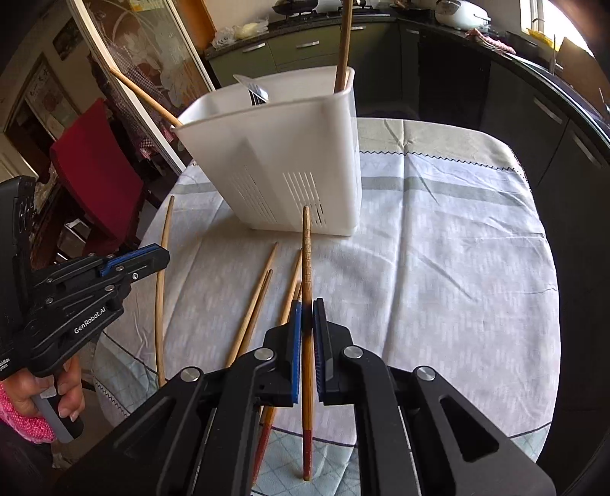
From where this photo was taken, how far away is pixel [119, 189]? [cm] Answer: 82.3cm.
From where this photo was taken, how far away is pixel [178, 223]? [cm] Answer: 32.7cm.
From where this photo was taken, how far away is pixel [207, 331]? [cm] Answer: 23.0cm.
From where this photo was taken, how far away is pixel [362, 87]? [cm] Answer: 134.8cm.
